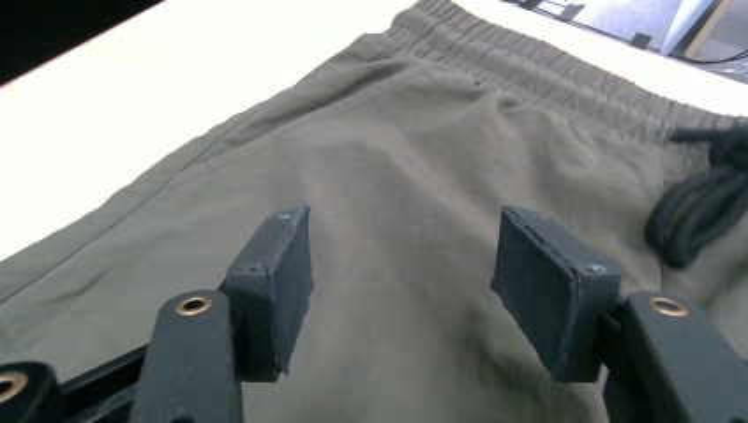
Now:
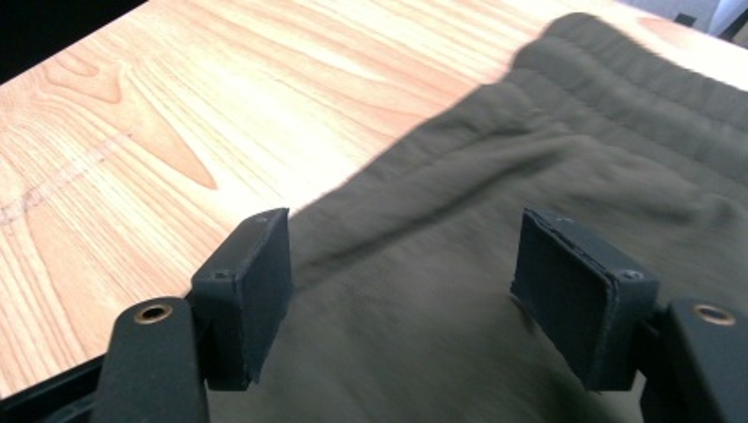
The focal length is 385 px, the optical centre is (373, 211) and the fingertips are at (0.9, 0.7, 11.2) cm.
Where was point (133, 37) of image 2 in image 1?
[144, 30]
